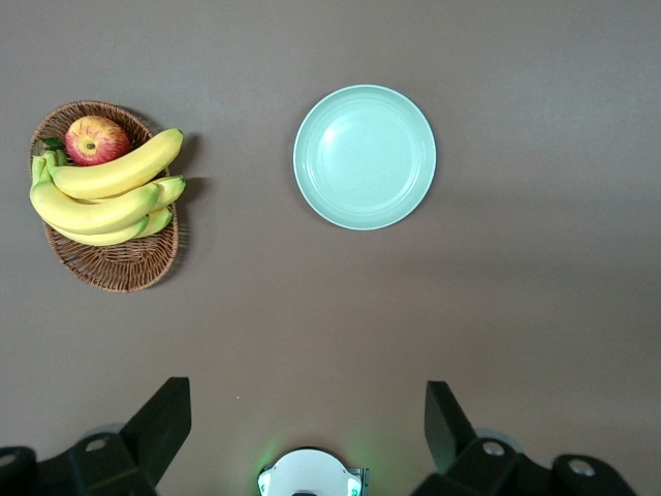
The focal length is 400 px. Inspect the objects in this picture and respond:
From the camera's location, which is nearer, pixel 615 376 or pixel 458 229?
pixel 458 229

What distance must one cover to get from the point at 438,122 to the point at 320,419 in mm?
528

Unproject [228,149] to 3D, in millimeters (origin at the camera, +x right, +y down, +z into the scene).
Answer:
(-154, -151, 586)

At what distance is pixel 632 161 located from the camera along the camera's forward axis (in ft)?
1.87

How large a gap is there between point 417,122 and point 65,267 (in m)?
0.57

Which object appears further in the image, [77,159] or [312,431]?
[312,431]

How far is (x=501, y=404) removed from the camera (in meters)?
0.69

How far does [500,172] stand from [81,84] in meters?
0.62

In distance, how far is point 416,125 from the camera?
21.79 inches

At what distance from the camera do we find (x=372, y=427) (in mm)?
707

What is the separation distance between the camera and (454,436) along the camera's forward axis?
0.377 feet

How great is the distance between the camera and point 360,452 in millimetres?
723

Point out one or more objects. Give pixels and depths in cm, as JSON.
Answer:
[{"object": "brown wicker basket", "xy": [115, 265], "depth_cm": 63.0}, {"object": "red-yellow apple", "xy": [97, 140], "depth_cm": 52.0}, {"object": "mint-green plate", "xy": [365, 158], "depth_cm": 57.9}]

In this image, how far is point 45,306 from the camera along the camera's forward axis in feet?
2.19

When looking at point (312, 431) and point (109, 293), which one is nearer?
point (109, 293)

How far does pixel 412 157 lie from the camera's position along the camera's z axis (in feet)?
1.89

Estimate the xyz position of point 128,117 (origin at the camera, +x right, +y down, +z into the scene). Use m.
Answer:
(-0.282, -0.186, 0.547)

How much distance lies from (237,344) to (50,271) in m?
0.33
